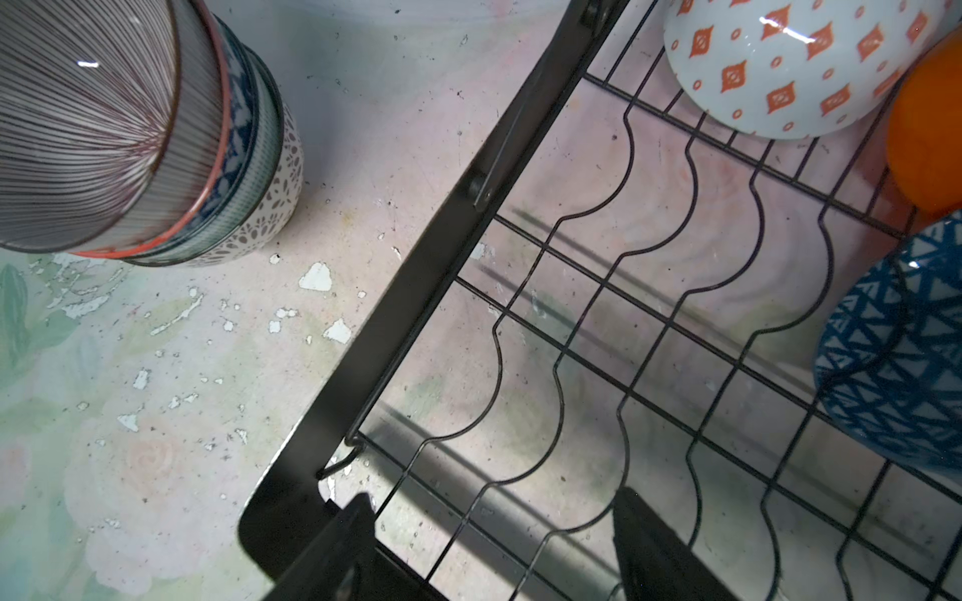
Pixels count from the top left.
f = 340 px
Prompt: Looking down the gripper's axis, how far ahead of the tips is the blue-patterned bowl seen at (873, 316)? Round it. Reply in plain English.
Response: The forward distance from the fingertips along the gripper's pointing direction to the blue-patterned bowl seen at (873, 316) is 8 centimeters.

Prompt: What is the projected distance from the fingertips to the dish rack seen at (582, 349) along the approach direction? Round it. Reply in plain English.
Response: The forward distance from the fingertips along the gripper's pointing direction to the dish rack seen at (582, 349) is 10 centimeters.

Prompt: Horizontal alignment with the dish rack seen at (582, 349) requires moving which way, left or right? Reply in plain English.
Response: The dish rack seen at (582, 349) lies to the gripper's right.

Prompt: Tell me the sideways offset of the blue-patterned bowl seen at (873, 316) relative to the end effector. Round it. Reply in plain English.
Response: The sideways correction needed to align the end effector with the blue-patterned bowl seen at (873, 316) is 19 centimeters right.

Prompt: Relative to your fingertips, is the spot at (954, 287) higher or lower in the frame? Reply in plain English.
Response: In the frame, the spot at (954, 287) appears higher than the fingertips.

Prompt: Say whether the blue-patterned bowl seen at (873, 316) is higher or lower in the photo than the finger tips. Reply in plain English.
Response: In the photo, the blue-patterned bowl seen at (873, 316) appears higher than the finger tips.

